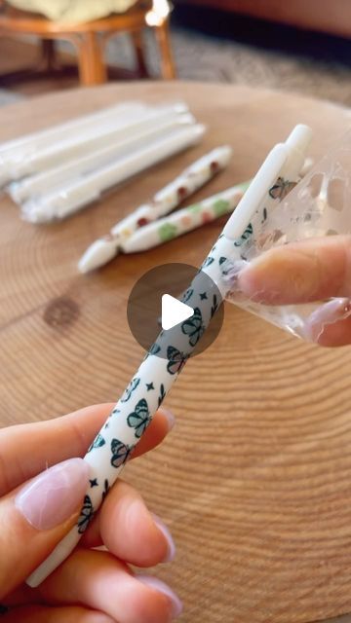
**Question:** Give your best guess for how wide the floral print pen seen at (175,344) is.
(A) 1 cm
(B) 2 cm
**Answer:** (A) 1 cm

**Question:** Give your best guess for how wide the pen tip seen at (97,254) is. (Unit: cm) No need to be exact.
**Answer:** 1 cm

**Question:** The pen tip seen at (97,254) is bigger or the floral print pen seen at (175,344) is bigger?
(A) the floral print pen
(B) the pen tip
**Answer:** (A) the floral print pen

